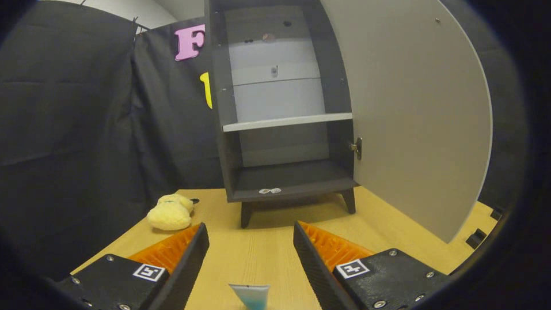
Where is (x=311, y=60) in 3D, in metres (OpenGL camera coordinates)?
(0.153, 0.417, -0.640)

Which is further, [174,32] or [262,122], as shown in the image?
[174,32]

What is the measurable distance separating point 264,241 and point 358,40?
0.571 metres

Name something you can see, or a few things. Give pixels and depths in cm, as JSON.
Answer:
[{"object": "table", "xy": [253, 248], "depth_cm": 39.0}]

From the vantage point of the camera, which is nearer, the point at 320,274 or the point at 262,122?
the point at 320,274

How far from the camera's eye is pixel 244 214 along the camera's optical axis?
487 mm

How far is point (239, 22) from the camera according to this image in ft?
1.926

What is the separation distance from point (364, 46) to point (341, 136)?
306 millimetres

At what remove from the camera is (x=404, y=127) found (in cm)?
26.9

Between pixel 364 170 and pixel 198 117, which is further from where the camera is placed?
pixel 198 117

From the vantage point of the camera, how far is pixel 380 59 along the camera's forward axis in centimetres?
27.3

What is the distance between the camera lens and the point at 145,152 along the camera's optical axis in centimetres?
81.5

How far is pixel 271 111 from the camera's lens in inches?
26.72

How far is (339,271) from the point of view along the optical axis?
0.233 feet

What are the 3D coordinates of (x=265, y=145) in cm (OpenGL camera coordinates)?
(-3.5, 3.9, -68.2)

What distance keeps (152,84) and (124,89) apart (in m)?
0.175

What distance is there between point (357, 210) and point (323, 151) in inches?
11.37

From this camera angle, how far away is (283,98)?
0.669 metres
